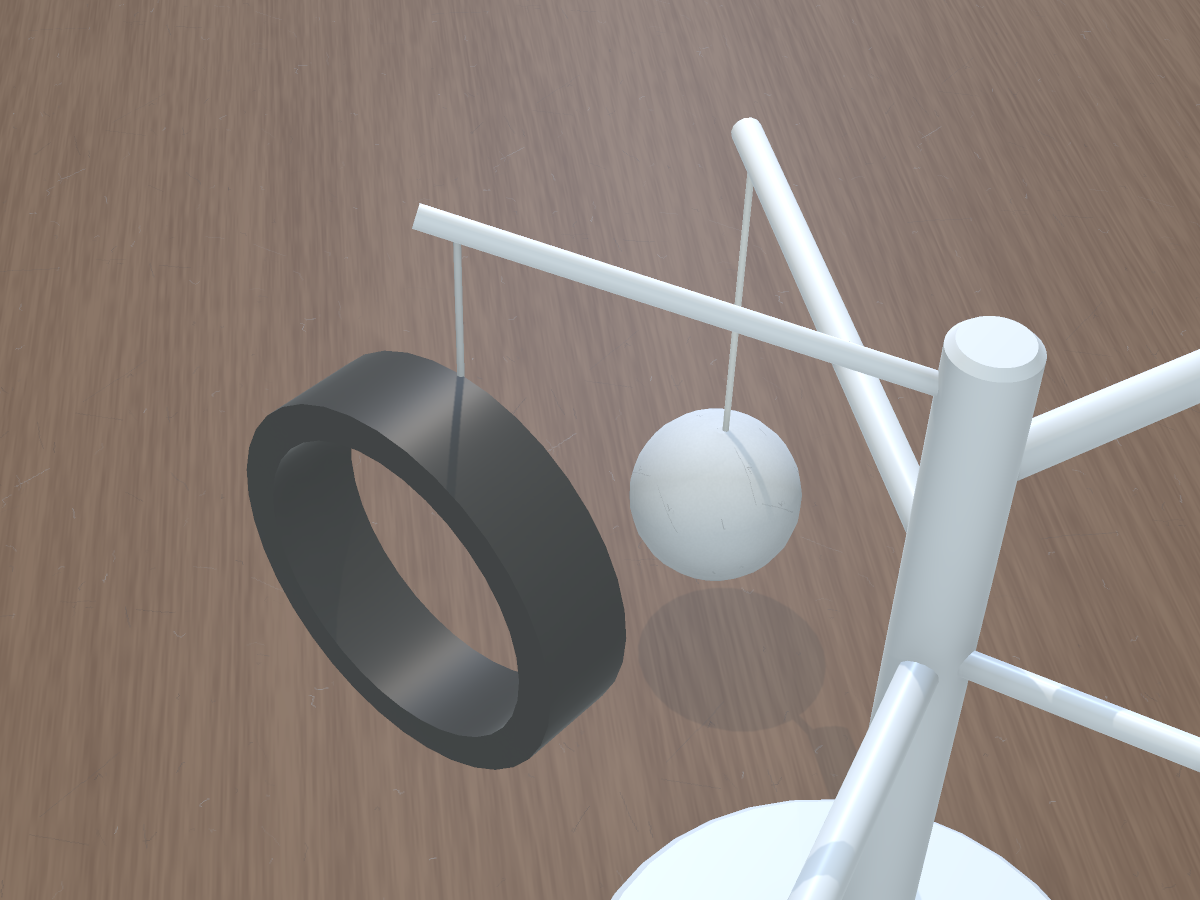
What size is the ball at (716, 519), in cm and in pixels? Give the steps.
Physical span ~ 5.5 cm
Opposite edges: (716, 409), (716, 580)
Apparent span = 580 - 409 = 171 px
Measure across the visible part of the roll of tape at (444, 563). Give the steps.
Physical span ~ 8.9 cm
Opposite edges: (310, 388), (567, 724)
Apparent span = sqrt((567 - 310)**2 + (724 - 388)**2) = 423 px
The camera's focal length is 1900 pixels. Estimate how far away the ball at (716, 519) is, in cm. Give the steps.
Distance from the camera = focal length * physical span / apparent span = 1900 * 5.5 / 171 = 61.1 cm
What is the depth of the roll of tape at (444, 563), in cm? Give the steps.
Distance from the camera = focal length * physical span / apparent span = 1900 * 8.9 / 423 = 40.0 cm
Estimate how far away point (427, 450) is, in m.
0.379
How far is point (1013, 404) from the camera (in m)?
0.372
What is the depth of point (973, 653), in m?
0.426
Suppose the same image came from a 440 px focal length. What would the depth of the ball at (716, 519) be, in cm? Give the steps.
Distance from the camera = focal length * physical span / apparent span = 440 * 5.5 / 171 = 14.2 cm
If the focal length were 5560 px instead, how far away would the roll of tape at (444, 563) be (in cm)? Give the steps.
Distance from the camera = focal length * physical span / apparent span = 5560 * 8.9 / 423 = 117.0 cm
